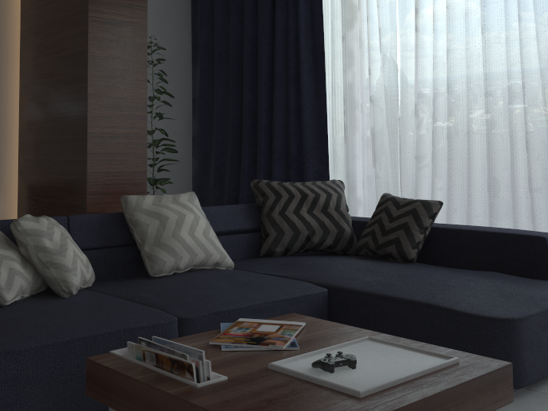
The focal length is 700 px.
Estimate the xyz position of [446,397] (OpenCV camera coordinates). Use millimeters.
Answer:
(399, 440, 1725)

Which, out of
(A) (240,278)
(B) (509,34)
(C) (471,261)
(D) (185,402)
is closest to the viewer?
(D) (185,402)

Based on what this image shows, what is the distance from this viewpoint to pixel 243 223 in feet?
13.4

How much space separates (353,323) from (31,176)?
2868 millimetres

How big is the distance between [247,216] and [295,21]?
191cm

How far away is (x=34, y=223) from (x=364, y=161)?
2654 millimetres

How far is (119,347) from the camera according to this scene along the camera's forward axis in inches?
97.3

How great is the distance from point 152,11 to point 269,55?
1202 mm

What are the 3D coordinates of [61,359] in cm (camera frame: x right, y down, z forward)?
(-69, 49, 232)

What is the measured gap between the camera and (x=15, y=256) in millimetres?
2833

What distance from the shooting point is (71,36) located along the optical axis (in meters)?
4.51

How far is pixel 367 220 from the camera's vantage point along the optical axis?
419 cm

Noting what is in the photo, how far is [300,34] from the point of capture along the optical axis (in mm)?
5202

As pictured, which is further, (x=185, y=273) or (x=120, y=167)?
(x=120, y=167)

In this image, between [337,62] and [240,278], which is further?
[337,62]

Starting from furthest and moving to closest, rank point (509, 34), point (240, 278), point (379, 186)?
point (379, 186) > point (509, 34) > point (240, 278)

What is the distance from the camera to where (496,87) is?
13.8ft

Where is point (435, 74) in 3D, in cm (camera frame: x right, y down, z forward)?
(104, -84, 450)

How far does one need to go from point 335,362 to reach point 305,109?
357cm

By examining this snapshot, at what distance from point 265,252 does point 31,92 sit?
2.24 metres

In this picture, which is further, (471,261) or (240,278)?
(471,261)

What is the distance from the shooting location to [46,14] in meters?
4.78

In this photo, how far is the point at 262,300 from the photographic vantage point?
9.70 feet
